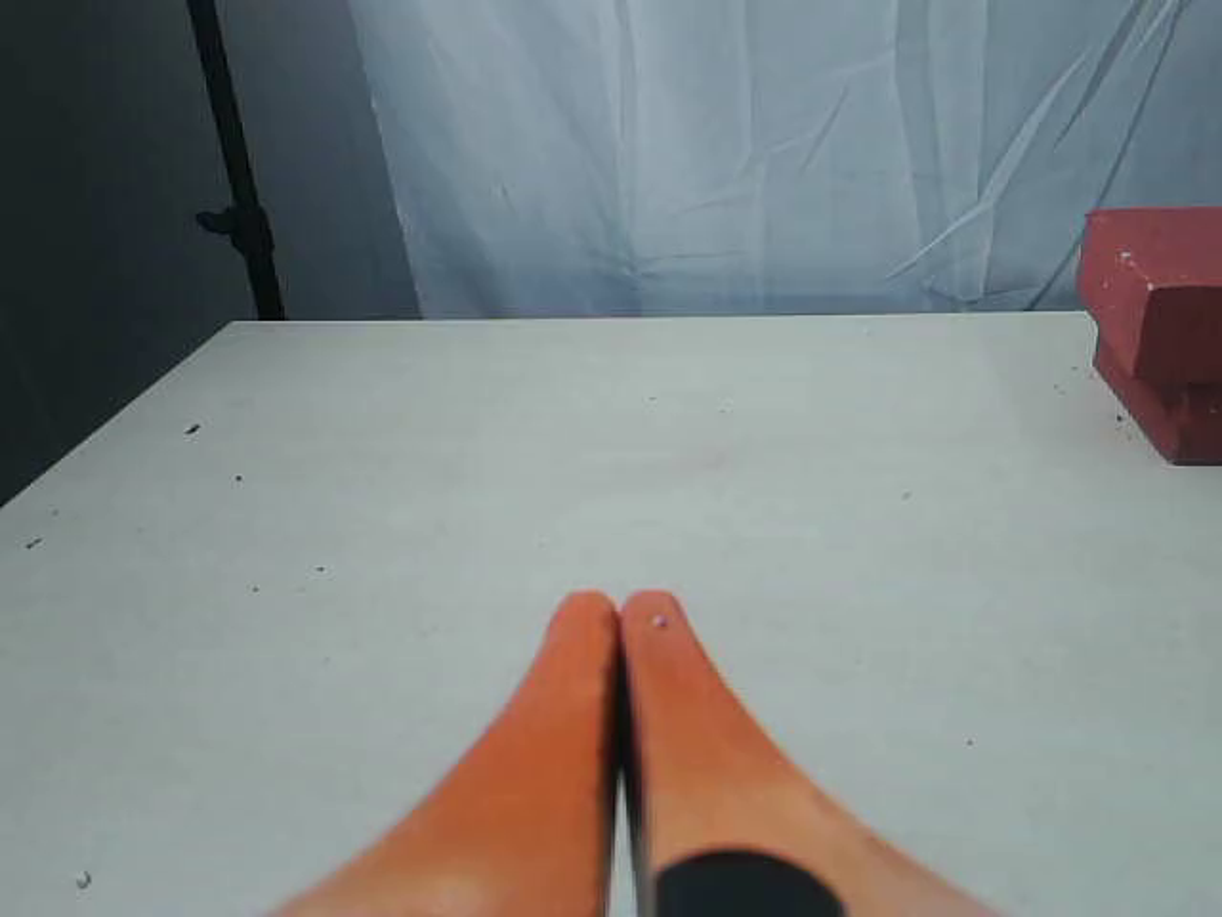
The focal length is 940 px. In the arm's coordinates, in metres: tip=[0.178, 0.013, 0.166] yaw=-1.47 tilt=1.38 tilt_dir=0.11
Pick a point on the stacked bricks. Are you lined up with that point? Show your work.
Stacked bricks: at (1156, 325)
Spot straight below the gripper: below the picture
Error right in the picture ≈ 0.260 m
Error up in the picture ≈ 0.328 m
Picture right, in the arm's axes = (cos(yaw), sin(yaw)) = (cos(-1.47), sin(-1.47)) = (0.101, -0.995)
Picture up, in the arm's axes = (-sin(yaw), cos(yaw)) = (0.995, 0.101)
Move = error right × picture right + error up × picture up = 0.260 × (0.101, -0.995) + 0.328 × (0.995, 0.101) = (0.353, -0.226) m
Goal = tip + move = (0.178, 0.013) + (0.353, -0.226) = (0.531, -0.213) m
Length of the move = √(0.353² + (-0.226)²) = 0.419 m
Lined up (within 0.02 m)? 0.419 ≥ 0.02, so no
